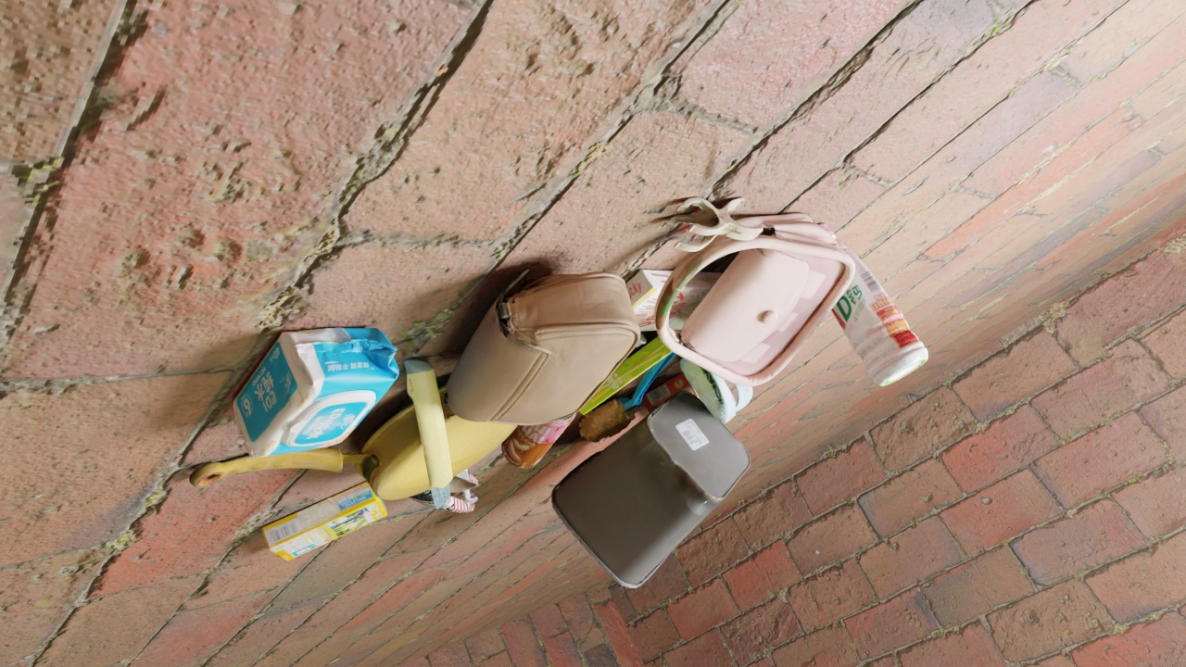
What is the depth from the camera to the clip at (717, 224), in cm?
79.8
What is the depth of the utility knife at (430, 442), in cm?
84.3
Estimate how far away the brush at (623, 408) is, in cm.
119.7
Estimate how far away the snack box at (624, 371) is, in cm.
106.4
